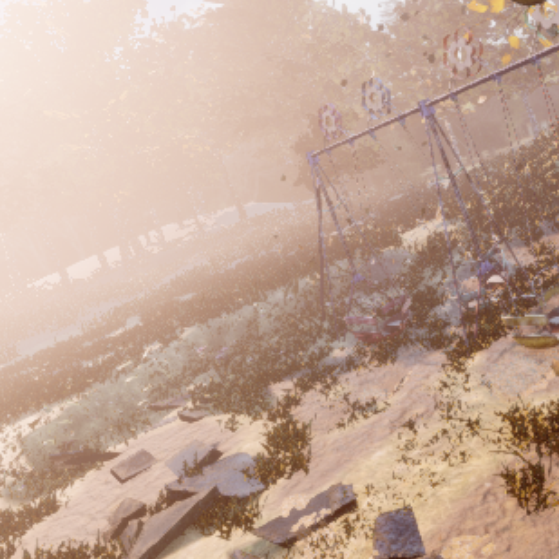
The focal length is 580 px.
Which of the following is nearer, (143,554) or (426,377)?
(143,554)

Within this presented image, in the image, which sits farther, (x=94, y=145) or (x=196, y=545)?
(x=94, y=145)

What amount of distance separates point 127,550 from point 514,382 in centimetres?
815

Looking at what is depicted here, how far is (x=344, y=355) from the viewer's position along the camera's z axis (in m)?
18.3

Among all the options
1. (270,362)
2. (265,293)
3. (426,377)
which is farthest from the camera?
(265,293)

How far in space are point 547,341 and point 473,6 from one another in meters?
19.1

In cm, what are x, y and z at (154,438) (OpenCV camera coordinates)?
(-331, 425, 1832)

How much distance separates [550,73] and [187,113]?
41896 millimetres

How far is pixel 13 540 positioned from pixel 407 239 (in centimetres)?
1863

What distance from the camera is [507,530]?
8143 millimetres

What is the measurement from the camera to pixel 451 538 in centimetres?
855

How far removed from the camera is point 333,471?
11832 mm

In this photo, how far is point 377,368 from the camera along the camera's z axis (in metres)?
16.6

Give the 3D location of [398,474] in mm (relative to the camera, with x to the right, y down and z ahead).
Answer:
(2160, 3289, 10658)

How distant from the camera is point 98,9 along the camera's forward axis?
69310 mm

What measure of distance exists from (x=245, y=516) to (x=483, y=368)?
18.8 ft

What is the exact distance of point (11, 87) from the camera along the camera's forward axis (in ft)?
210

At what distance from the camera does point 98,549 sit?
41.8 feet

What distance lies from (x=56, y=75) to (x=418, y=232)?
54751mm

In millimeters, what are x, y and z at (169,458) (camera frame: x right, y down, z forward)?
(-2571, 4276, 16313)

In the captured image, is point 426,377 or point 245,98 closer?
point 426,377

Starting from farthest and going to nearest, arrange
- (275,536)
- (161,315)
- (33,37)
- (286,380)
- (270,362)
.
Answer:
(33,37) > (161,315) > (270,362) > (286,380) > (275,536)

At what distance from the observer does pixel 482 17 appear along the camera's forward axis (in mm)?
46173
